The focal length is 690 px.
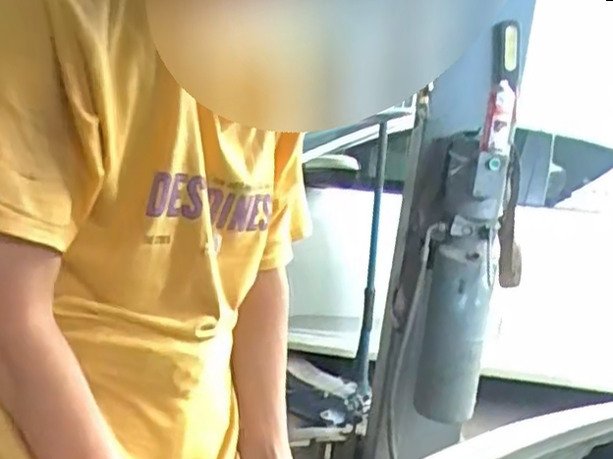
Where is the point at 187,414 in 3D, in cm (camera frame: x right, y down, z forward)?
(-12.1, 18.8, 70.8)

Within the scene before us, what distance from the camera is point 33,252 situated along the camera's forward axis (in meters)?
0.572

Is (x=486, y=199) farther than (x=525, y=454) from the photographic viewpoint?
Yes

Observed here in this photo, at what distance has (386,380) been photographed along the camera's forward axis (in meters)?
2.174

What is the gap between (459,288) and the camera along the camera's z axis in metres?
1.872

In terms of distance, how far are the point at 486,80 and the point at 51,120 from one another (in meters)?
1.785

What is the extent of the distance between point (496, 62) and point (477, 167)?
0.370 m

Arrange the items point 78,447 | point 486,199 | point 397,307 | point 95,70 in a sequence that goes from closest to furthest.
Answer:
point 95,70 < point 78,447 < point 486,199 < point 397,307

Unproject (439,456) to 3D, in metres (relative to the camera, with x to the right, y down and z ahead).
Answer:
(0.146, 0.249, 0.752)

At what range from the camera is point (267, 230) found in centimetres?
81.3

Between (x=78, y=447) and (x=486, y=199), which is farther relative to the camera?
(x=486, y=199)

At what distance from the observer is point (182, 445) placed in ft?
2.344

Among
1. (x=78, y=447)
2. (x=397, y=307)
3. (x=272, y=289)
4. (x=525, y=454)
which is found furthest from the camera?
(x=397, y=307)

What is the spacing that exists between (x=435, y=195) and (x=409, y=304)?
0.342 m

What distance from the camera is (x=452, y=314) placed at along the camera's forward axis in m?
1.891

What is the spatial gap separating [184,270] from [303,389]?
2210mm

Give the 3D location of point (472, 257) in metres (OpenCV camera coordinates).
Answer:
(0.448, 0.076, 1.856)

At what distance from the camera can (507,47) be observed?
195.2cm

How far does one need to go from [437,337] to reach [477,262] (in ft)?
0.826

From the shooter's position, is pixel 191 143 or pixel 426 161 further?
pixel 426 161

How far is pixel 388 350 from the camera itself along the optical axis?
2194mm

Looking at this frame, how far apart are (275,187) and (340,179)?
2181mm

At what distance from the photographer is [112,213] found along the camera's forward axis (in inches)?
25.75
